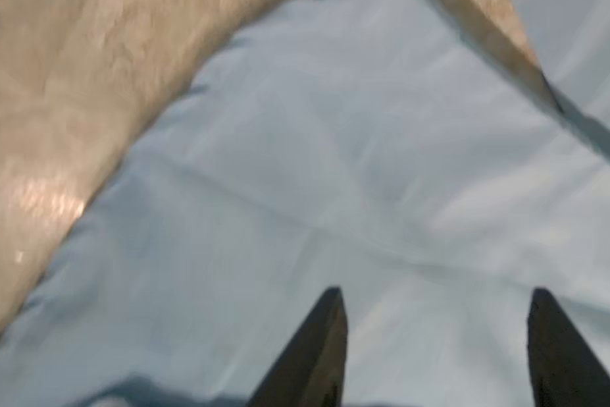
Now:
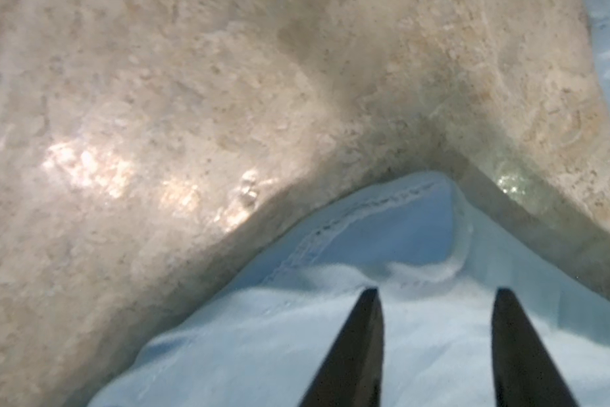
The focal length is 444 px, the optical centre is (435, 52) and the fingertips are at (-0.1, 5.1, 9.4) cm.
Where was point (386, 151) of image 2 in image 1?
out of view
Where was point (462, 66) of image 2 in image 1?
out of view
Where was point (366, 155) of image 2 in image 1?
out of view
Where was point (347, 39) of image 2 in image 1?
out of view
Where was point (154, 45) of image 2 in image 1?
out of view
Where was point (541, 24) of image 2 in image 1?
out of view
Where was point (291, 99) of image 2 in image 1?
out of view
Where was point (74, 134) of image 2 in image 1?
out of view
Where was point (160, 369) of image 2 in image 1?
[235, 60]
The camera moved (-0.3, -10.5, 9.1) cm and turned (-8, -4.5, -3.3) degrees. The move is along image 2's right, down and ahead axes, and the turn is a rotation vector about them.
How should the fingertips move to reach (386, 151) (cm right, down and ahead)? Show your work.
Match in image 1: out of view, so can't triangulate
Estimated depth ≈ 11.7 cm
Right of the camera ≈ -1.3 cm
Down from the camera ≈ 2.4 cm
Offset = (right, down, depth) - fingertips = (-1.3, 2.4, 11.7) - (-0.1, 5.1, 9.4) = (-1.2, -2.7, 2.3) cm
Between the fingers? no
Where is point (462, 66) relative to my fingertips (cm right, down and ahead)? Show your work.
Match in image 1: out of view, so can't triangulate
Estimated depth ≈ 11.3 cm
Right of the camera = (x - centre x) * depth / focal length = (462 - 435) * 11.3 / 444 = 0.7 cm
Down from the camera = (y - centre y) * depth / focal length = (66 - 52) * 11.3 / 444 = 0.4 cm
Offset = (right, down, depth) - fingertips = (0.7, 0.4, 11.3) - (-0.1, 5.1, 9.4) = (0.8, -4.7, 1.9) cm
Between the fingers? no
